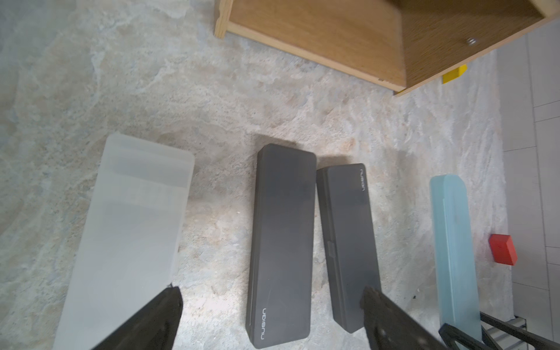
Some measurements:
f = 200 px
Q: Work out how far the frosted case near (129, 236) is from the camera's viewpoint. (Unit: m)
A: 0.155 m
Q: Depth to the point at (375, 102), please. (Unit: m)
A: 0.317 m
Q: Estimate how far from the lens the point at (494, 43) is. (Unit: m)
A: 0.228 m
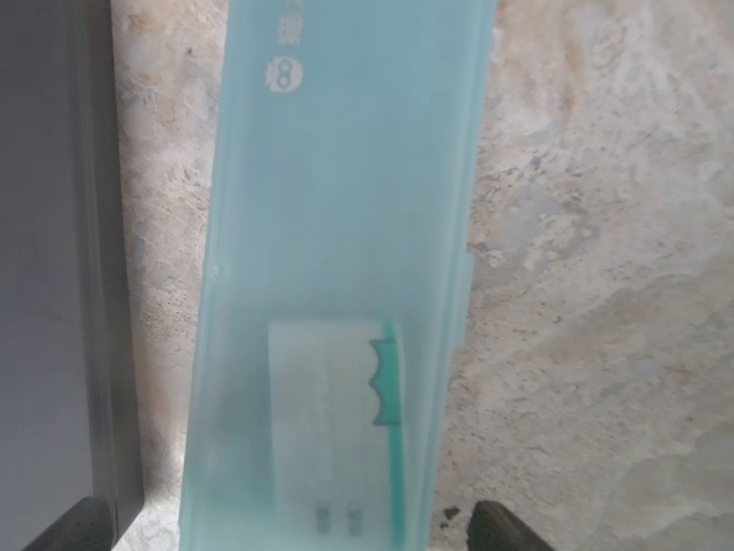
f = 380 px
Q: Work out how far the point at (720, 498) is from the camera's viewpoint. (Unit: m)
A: 0.135 m
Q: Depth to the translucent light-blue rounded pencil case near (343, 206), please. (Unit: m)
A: 0.117 m
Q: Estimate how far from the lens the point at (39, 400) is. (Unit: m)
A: 0.099 m
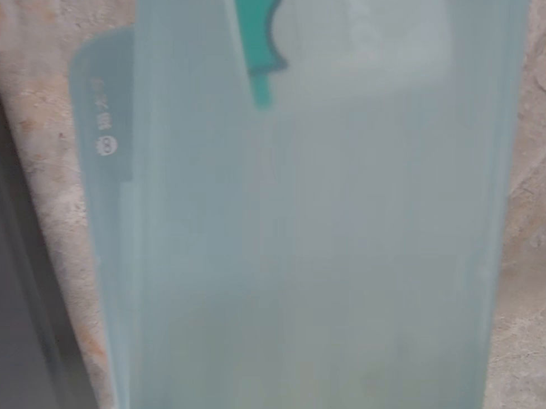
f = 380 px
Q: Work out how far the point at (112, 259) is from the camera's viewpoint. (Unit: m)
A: 0.221 m
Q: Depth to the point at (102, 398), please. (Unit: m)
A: 0.221 m
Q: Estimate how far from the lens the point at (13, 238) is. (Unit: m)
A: 0.210 m
